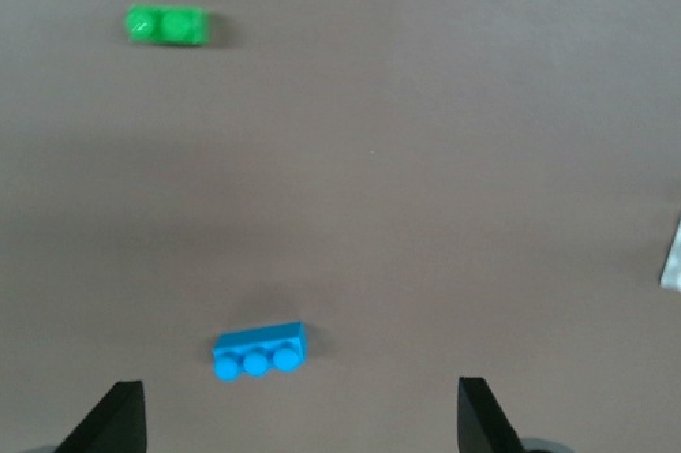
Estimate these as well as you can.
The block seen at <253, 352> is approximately 2.0 inches in width.
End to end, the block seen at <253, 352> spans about 3.8 inches.
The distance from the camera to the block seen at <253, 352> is 21.8 inches.
